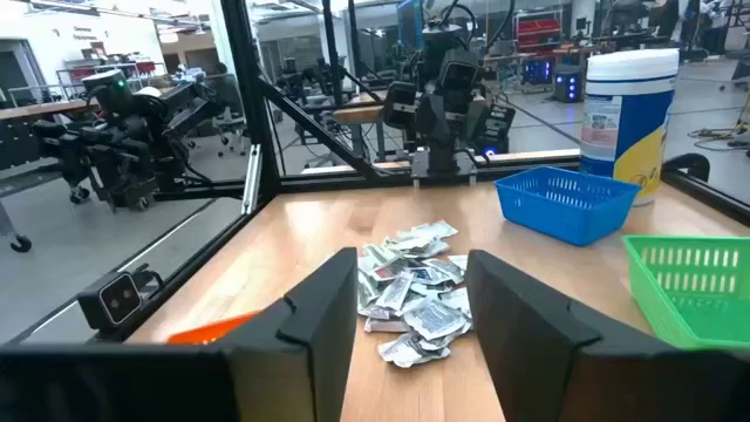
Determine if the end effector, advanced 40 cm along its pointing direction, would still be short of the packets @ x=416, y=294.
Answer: no
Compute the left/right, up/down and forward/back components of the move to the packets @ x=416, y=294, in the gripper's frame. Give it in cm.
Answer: right 3.1 cm, down 16.5 cm, forward 24.5 cm
